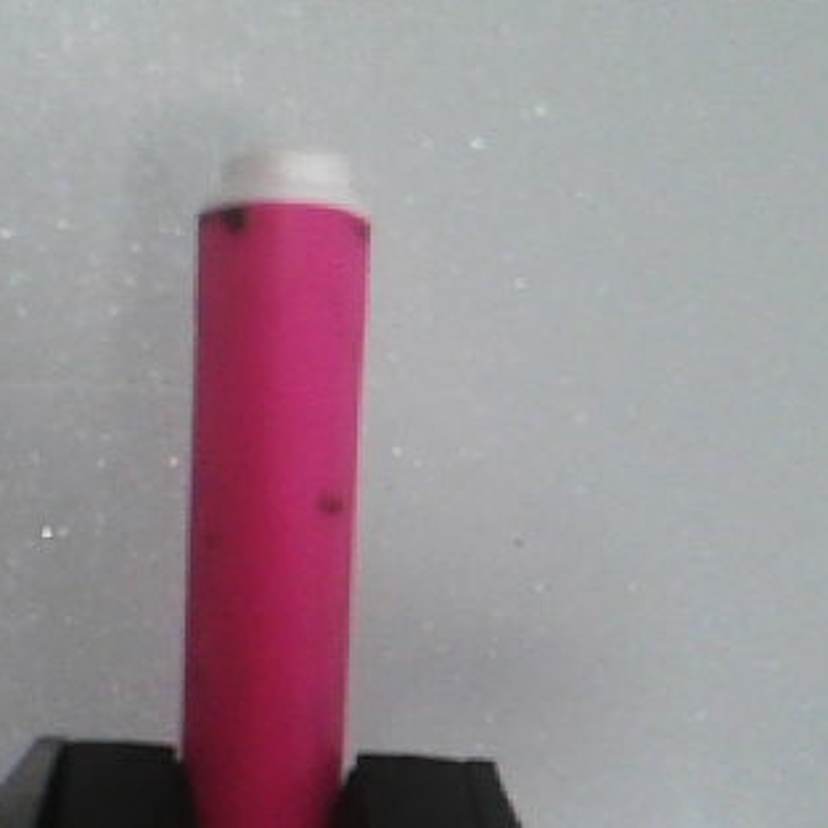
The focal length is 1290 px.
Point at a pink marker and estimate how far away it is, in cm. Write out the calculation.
Position in the image: (284, 234)
Edges: (187, 697), (343, 702)
Apparent size = √((343 − 187)² + (702 − 697)²) = 156 px
Real size ≈ 1.4 cm
Depth = focal length × real size / apparent size = 1290 × 1.4 / 156 = 11.6 cm
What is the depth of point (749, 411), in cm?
13.0
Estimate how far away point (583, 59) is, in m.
0.126
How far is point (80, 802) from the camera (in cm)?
10.6
